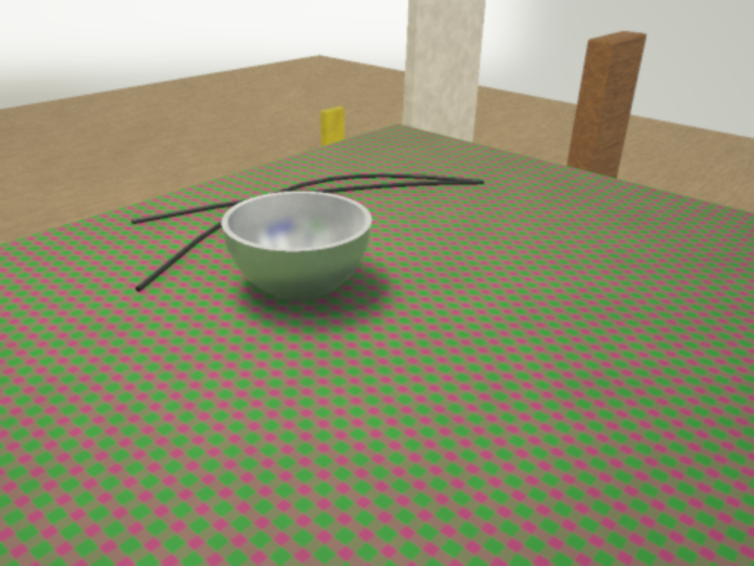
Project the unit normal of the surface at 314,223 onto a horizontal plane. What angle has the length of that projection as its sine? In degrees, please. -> approximately 70°
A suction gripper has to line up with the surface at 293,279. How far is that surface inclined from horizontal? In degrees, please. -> approximately 69°
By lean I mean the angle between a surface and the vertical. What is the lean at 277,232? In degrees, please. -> approximately 27°
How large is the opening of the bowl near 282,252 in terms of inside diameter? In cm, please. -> approximately 11.3cm
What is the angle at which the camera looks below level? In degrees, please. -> approximately 29°
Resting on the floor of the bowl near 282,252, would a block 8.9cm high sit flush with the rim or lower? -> nope
